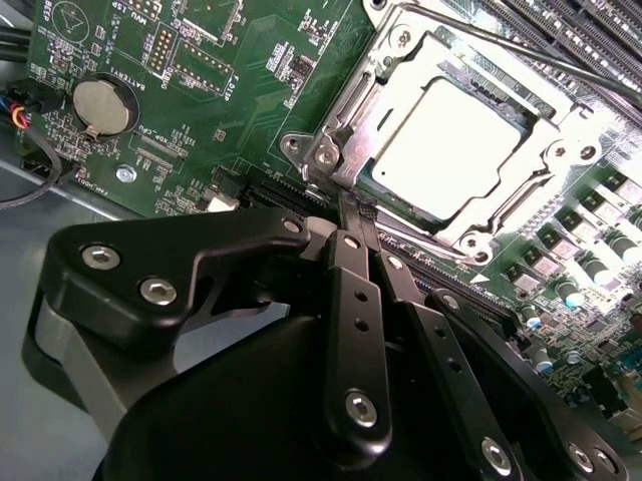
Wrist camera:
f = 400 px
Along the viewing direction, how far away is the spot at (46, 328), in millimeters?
73
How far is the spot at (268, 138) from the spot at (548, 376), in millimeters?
191
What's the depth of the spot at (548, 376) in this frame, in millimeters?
211
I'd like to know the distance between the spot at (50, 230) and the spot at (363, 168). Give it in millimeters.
119
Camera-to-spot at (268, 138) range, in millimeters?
150
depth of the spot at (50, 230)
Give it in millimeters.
146
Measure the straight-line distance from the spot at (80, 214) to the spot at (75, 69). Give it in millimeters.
55
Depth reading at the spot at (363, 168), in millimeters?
149
